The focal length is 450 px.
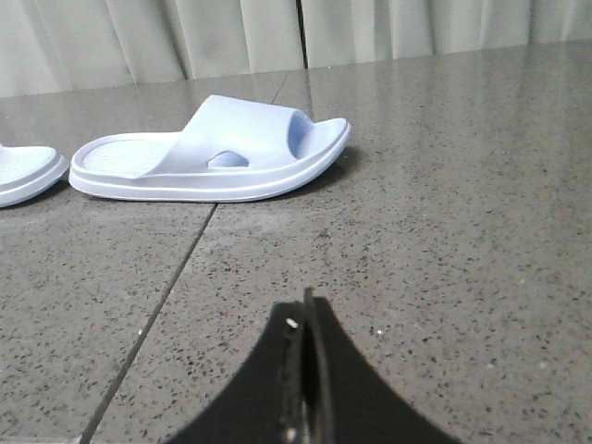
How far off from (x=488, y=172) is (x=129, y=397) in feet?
0.898

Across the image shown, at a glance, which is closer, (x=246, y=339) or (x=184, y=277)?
(x=246, y=339)

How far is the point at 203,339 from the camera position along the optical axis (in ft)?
0.723

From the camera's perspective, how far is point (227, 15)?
696mm

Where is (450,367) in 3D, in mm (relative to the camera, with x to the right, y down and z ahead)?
(64, 64, 189)

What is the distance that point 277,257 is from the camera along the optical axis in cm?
27.3

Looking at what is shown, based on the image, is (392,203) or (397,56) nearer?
(392,203)

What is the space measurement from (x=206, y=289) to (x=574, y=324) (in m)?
0.179

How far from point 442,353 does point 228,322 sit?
0.102 meters

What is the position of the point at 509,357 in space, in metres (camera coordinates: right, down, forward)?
(0.089, 0.060, 0.190)

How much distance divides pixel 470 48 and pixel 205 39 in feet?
1.309

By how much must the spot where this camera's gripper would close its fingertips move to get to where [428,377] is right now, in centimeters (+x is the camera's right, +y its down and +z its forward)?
(5.2, 3.5, 6.9)

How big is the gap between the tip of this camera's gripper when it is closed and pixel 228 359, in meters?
0.103

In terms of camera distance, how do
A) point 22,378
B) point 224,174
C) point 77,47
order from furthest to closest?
point 77,47
point 224,174
point 22,378

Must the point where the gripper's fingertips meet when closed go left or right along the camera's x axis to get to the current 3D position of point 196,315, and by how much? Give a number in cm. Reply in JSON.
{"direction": "left", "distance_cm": 5.3}

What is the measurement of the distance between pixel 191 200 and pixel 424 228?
0.173 metres

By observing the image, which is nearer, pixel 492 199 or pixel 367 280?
pixel 367 280

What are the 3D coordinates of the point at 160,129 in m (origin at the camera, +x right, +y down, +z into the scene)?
(-0.153, -0.094, 0.525)

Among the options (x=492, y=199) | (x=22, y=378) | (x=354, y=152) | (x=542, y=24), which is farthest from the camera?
(x=542, y=24)

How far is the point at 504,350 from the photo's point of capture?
19.3cm

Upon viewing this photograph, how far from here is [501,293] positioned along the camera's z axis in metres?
0.222

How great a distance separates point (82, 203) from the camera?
37.5cm

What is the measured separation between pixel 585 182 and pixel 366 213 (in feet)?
0.476

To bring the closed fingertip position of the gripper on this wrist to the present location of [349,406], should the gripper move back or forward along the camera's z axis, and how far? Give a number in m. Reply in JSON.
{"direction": "back", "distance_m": 0.047}

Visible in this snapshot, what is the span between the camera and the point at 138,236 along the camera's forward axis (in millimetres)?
316

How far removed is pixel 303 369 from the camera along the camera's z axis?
0.321 ft

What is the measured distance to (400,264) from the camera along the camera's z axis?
0.252 m
